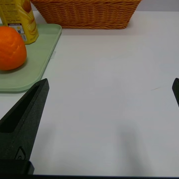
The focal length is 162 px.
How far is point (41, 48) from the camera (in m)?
0.355
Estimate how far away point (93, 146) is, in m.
0.192
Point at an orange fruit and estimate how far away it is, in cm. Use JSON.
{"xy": [2, 48], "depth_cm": 25.5}
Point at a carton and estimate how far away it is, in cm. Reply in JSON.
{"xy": [18, 20], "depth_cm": 33.7}
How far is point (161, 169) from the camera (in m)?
0.172
